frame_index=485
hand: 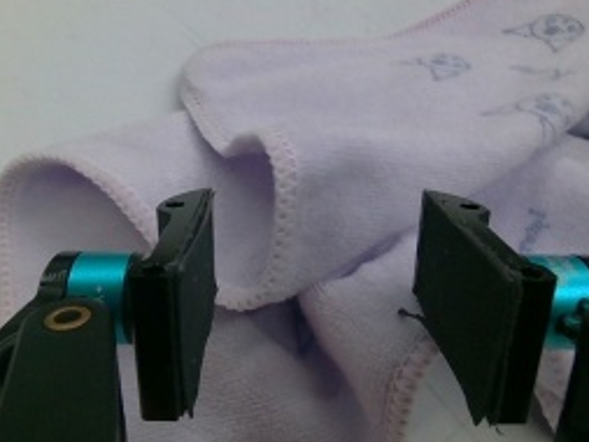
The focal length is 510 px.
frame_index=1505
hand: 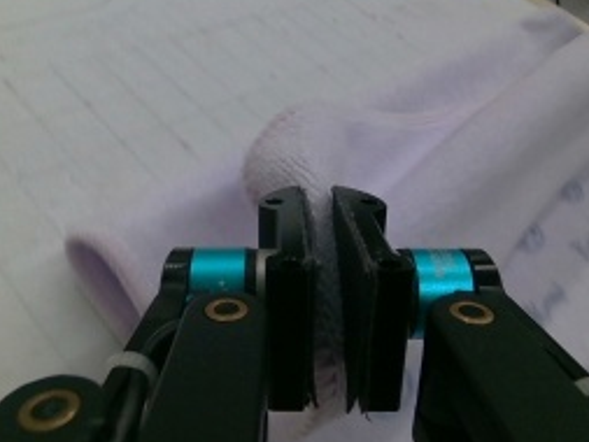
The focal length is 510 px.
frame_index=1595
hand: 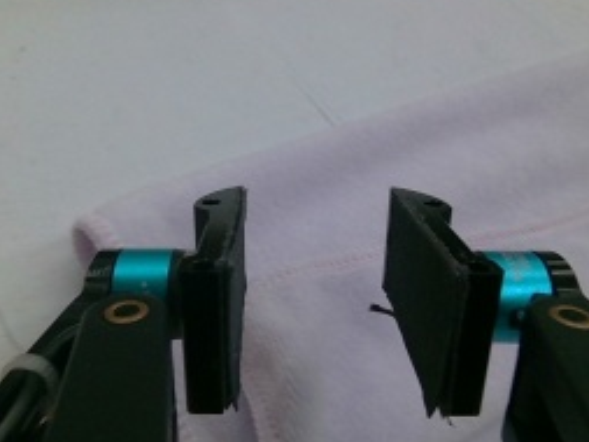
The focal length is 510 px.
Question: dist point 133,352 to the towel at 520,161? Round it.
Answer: I get 22 centimeters.

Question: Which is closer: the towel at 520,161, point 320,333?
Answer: Closer: point 320,333

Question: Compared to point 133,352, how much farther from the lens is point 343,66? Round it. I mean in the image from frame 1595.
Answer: Roughly 19 centimeters.

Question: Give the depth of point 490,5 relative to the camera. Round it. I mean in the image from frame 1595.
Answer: About 34 centimeters from the camera.

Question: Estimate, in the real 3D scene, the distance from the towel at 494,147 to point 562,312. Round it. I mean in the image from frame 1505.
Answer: About 7 centimeters.

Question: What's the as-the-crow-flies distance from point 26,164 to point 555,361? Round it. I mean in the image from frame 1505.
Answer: Around 16 centimeters, point to point.

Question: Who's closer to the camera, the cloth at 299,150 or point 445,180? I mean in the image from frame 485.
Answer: The cloth at 299,150 sits closer.

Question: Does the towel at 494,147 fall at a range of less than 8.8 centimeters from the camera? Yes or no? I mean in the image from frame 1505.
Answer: no

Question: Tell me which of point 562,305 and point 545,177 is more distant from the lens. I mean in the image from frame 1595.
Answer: Point 545,177 is deeper.

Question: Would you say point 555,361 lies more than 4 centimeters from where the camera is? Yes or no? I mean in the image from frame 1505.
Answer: yes

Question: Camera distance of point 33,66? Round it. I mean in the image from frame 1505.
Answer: Point 33,66 sits about 19 centimeters away.

